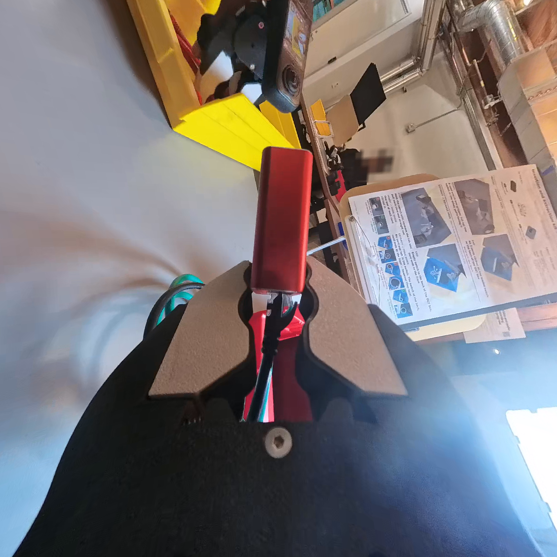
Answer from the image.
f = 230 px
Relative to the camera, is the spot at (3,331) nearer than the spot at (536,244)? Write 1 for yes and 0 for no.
1
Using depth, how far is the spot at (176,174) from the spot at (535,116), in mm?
About 3651 mm.
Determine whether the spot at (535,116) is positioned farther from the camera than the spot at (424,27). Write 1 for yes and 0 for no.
0
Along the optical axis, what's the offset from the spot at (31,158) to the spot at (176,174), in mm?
About 123 mm.
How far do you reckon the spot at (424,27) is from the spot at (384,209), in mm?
About 5228 mm.
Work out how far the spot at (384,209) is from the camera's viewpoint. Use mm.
About 498 mm.
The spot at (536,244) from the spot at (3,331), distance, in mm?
About 786 mm.
